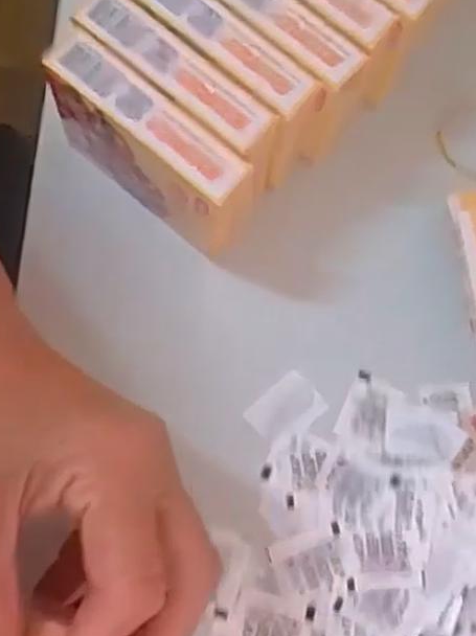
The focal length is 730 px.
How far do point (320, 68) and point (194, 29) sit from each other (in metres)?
0.052

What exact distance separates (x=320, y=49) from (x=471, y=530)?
0.672ft

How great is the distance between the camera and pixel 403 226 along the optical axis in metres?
0.340

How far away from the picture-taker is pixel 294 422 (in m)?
0.313

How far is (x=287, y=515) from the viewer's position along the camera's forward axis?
11.90 inches

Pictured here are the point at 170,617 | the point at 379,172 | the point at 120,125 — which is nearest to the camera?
the point at 170,617

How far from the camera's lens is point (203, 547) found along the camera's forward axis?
23.1cm

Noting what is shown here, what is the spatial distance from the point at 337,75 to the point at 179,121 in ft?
0.215

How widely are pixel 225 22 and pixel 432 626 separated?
0.835ft

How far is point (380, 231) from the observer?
33.9cm

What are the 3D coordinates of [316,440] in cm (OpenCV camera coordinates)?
(3.4, 5.3, 31.2)

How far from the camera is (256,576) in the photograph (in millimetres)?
295

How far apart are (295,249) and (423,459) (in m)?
0.107

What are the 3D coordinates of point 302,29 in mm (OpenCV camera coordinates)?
(26, -114, 290)

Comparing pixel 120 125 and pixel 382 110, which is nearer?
pixel 120 125

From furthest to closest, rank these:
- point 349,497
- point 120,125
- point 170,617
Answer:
point 349,497
point 120,125
point 170,617

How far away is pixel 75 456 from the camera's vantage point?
21.0 cm

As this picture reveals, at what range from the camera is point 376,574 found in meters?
0.297

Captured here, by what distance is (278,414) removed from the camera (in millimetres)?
313

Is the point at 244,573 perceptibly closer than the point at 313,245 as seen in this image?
Yes

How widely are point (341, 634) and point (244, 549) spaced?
51mm

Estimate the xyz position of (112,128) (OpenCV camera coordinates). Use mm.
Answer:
(-48, -72, 279)
